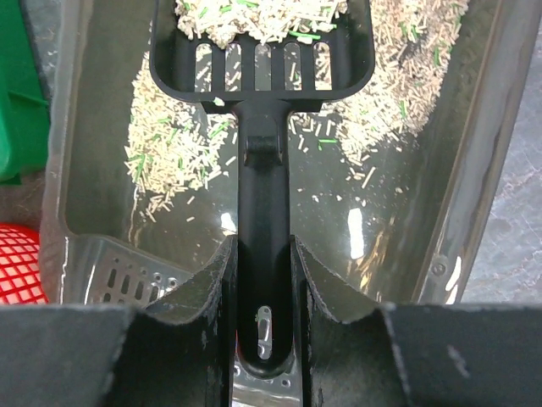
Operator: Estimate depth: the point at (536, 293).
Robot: It's 233 mm away.
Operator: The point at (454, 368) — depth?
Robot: It's about 30 mm away.
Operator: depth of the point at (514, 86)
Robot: 151 mm or so.
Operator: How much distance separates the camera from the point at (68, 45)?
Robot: Approximately 190 mm.
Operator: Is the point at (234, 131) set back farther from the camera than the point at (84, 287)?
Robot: Yes
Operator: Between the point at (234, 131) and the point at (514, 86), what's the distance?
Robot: Around 177 mm.
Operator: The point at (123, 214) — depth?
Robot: The point at (123, 214) sits about 273 mm away.
